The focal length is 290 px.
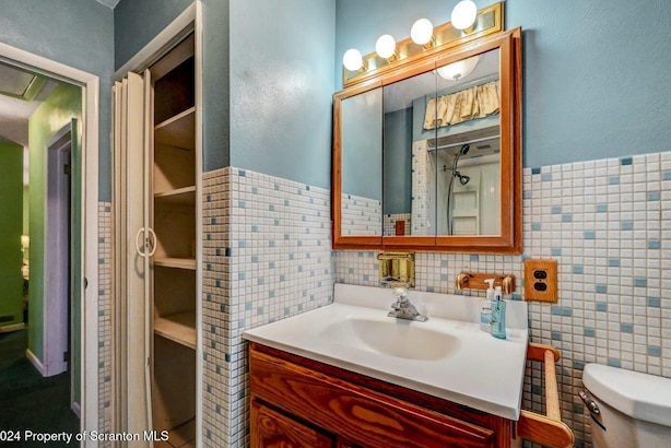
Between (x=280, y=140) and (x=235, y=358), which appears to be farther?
(x=280, y=140)

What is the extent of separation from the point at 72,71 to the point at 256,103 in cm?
101

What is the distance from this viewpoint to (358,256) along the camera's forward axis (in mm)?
1381

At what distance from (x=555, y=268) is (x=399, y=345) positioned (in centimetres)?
59

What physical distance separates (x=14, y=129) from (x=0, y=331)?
2.31 m

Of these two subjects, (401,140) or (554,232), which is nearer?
(554,232)

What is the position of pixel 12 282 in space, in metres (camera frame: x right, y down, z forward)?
(-3.74, 0.68, 3.27)

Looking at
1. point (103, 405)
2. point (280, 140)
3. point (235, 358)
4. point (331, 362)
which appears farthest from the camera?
point (103, 405)

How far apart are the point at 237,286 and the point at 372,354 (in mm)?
487

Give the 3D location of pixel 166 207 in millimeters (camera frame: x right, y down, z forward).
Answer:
(-928, -94, 1567)

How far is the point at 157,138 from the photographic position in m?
1.49

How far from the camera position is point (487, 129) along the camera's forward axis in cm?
107

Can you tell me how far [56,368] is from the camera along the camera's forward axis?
2.31 metres

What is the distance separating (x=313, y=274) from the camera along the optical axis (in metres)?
1.31

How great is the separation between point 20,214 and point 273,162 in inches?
154

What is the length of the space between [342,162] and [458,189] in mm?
551

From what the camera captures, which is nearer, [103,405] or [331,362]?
[331,362]

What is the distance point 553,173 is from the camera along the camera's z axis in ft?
3.18

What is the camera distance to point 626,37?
88 cm

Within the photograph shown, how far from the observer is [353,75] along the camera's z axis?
1.39 meters

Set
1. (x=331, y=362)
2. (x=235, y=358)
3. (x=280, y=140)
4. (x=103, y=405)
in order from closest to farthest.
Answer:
1. (x=331, y=362)
2. (x=235, y=358)
3. (x=280, y=140)
4. (x=103, y=405)

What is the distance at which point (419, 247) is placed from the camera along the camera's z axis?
120 centimetres

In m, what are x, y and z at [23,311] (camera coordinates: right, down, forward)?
(-3.73, 1.05, 3.38)
